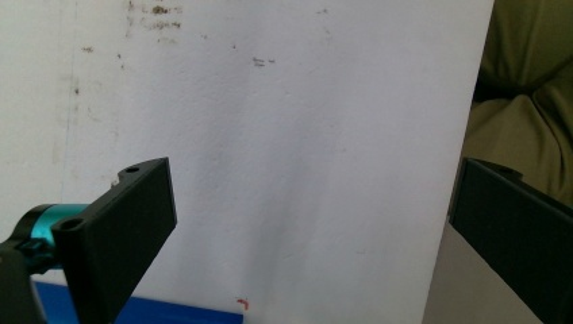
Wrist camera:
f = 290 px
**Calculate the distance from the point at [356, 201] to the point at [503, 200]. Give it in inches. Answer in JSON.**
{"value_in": 5.9}

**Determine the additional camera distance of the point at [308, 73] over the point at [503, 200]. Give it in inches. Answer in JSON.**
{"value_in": 5.5}

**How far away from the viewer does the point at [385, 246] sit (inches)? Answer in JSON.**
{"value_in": 9.1}

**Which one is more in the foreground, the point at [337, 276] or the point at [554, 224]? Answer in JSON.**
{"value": "point at [554, 224]"}

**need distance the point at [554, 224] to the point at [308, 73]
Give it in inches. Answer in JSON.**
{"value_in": 7.0}

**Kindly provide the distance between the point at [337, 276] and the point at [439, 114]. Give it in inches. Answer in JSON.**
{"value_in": 5.8}

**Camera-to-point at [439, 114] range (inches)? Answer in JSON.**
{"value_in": 8.7}

